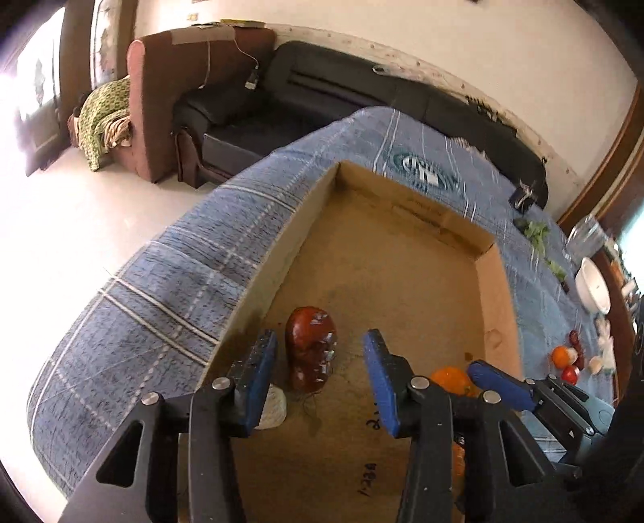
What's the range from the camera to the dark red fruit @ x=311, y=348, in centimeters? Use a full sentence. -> In this image, the depth of the dark red fruit @ x=311, y=348 is roughly 11.2 cm.
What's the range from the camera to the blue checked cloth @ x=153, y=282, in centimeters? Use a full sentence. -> In this image, the depth of the blue checked cloth @ x=153, y=282 is roughly 14.0 cm.
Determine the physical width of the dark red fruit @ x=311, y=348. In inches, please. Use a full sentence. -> Side to side, the width of the dark red fruit @ x=311, y=348 is about 1.0 in.
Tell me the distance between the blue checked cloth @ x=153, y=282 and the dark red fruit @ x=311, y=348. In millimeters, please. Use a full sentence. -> The blue checked cloth @ x=153, y=282 and the dark red fruit @ x=311, y=348 are 116 mm apart.
